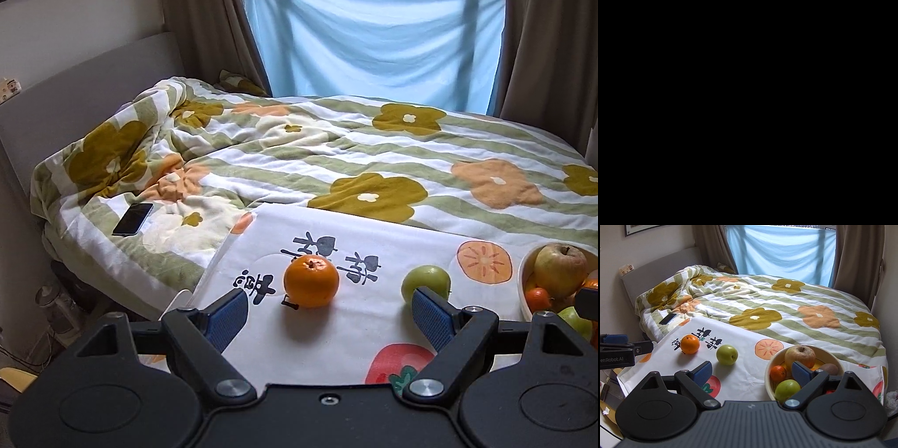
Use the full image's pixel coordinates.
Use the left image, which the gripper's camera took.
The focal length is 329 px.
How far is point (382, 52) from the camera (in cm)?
144.9
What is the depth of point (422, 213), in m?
0.747
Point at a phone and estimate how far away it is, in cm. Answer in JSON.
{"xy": [133, 219], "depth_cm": 77.3}
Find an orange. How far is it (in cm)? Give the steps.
Location: (311, 280)
Endpoints: (283, 281), (339, 283)
Apparent size = √((339 − 283)² + (283 − 281)²) = 56 px
Physical size ≈ 6.0 cm
Distance from the camera = focal length × physical size ÷ apparent size = 329 × 6.0 ÷ 56 = 35.2 cm
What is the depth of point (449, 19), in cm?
126.8
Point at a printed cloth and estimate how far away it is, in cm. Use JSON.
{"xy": [291, 350], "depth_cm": 31.6}
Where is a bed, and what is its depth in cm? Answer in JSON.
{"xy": [379, 161], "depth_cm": 97.0}
